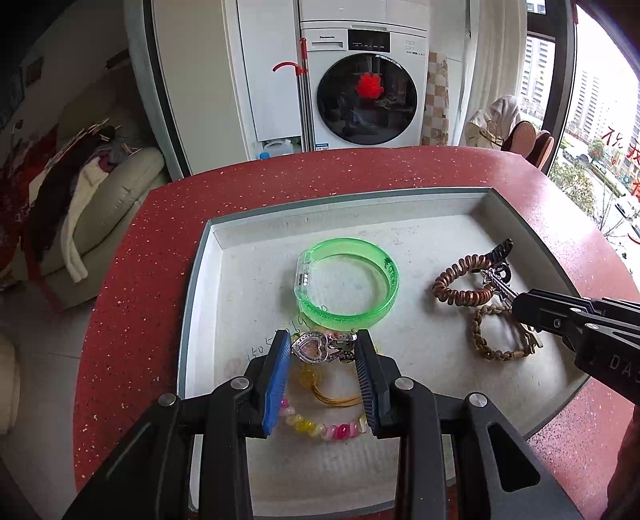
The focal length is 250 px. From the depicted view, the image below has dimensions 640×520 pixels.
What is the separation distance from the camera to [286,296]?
178mm

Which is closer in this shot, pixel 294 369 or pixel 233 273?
pixel 294 369

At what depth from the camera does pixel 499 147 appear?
72.1cm

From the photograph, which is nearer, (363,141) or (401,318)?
(401,318)

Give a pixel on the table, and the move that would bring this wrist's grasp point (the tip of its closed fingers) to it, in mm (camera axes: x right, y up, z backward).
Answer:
(160,248), offset (-182, 63, -103)

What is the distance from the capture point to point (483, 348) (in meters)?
0.135

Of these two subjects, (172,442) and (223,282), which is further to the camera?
(223,282)

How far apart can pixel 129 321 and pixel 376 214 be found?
253 mm

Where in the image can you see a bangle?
(347, 282)

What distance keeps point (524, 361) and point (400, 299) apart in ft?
0.366

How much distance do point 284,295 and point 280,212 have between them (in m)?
0.071

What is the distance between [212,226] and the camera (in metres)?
0.193

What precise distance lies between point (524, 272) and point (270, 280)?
23.4 centimetres

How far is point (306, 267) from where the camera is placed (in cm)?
17.6

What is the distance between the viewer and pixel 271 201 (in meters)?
0.266

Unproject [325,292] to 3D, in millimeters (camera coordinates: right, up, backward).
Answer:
(2, -14, -178)

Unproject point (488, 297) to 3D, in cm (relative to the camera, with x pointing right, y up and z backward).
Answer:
(12.3, -1.8, -15.3)

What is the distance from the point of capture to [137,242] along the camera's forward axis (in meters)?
0.246

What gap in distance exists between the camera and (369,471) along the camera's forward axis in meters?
0.101
